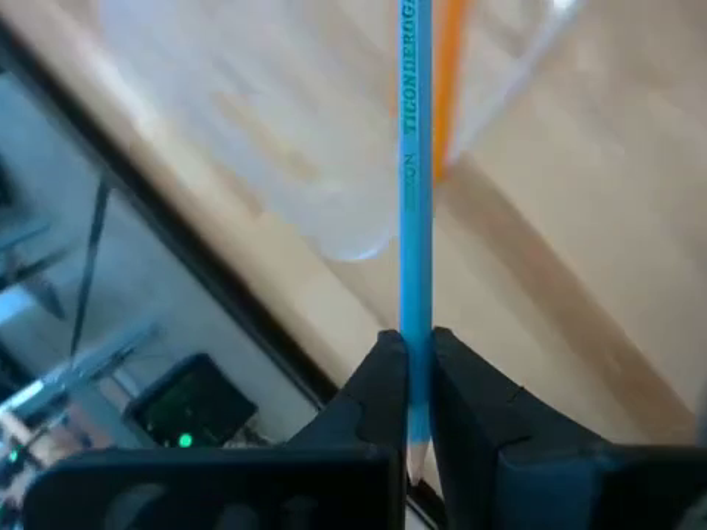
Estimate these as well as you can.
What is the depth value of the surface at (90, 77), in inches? Depth: 13.9 in.
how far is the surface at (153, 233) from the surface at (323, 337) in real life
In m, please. About 0.160 m, straight-line.
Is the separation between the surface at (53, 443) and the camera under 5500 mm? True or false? True.
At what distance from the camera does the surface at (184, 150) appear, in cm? 33.5 cm.
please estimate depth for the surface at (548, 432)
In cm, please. That's 6.1 cm.
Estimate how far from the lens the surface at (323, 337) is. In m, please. Roughly 0.359 m from the viewpoint.
